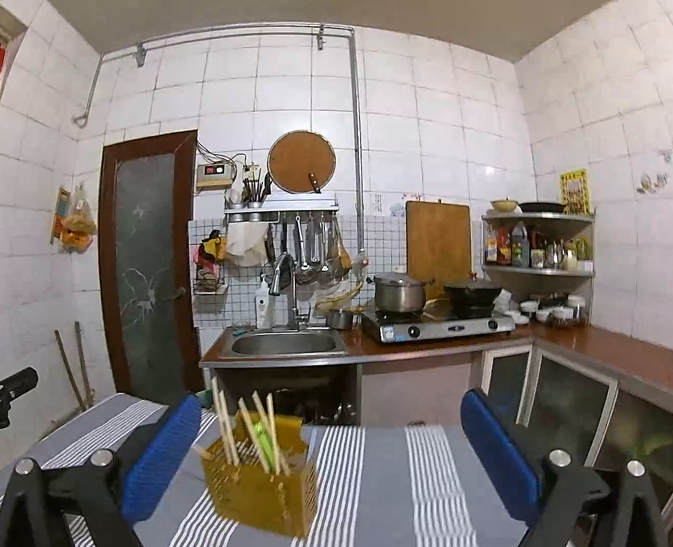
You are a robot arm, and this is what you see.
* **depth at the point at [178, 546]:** 28.4 cm.
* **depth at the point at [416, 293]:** 140.4 cm.
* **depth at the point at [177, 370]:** 165.5 cm.
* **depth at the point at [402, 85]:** 175.8 cm.
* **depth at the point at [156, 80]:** 151.3 cm.
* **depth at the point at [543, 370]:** 125.7 cm.
